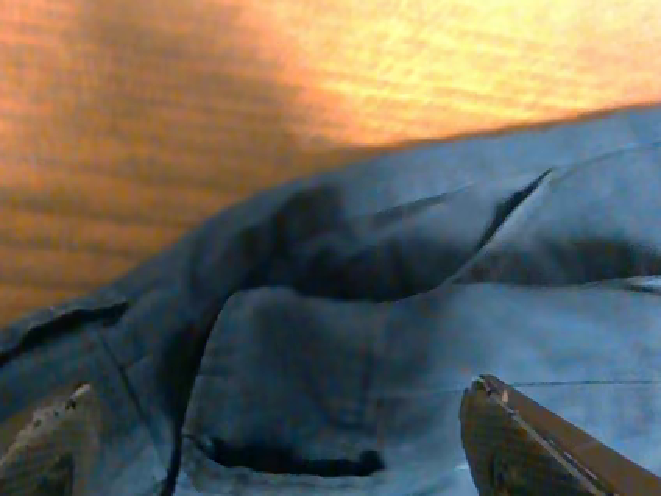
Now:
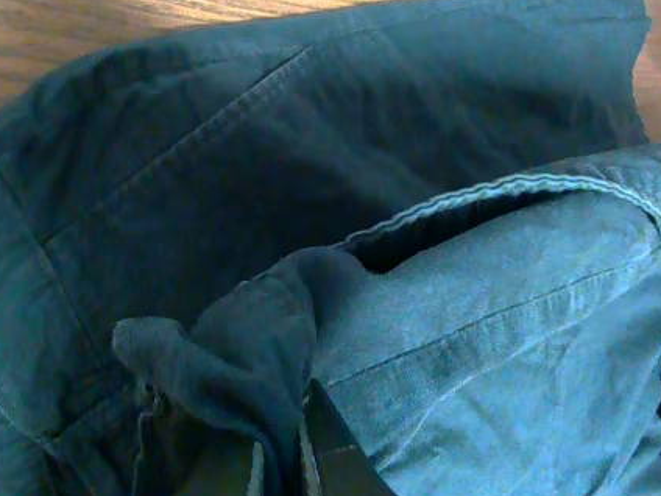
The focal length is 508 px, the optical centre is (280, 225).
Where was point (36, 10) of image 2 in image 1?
[174, 153]
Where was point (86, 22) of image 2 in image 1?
[240, 166]
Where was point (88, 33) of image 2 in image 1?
[241, 182]
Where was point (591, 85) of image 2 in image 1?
out of view
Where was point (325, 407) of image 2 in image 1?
on the gripper
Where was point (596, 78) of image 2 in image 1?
out of view
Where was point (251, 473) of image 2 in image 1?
on the gripper
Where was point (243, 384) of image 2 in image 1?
on the gripper
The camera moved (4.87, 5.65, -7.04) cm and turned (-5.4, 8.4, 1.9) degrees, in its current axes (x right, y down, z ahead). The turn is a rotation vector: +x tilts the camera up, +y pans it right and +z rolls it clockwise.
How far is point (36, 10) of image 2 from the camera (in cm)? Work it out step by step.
Match in image 1: (174, 153)
Lens distortion: small
Without the rotation = (174, 153) rotated by (5.4, -8.4, -1.9) degrees = (87, 104)
Disparity in y = 104 - 10 = 94 px
Pixels from centre = 104 - 225 = -121 px
Depth = (focal length * move down - pixels from centre * move ahead) / disparity = (508 * 5.65 - (-121) * (-7.04)) / 94 = (2870.2 - 851.84) / 94 = 2018.36 / 94 = 21.5 cm
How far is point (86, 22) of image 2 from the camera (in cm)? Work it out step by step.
Match in image 1: (240, 166)
Lens distortion: small
Without the rotation = (240, 166) rotated by (5.4, -8.4, -1.9) degrees = (159, 117)
Disparity in y = 117 - 22 = 95 px
Pixels from centre = 117 - 225 = -108 px
Depth = (focal length * move down - pixels from centre * move ahead) / disparity = (508 * 5.65 - (-108) * (-7.04)) / 95 = (2870.2 - 760.32) / 95 = 2109.88 / 95 = 22.2 cm
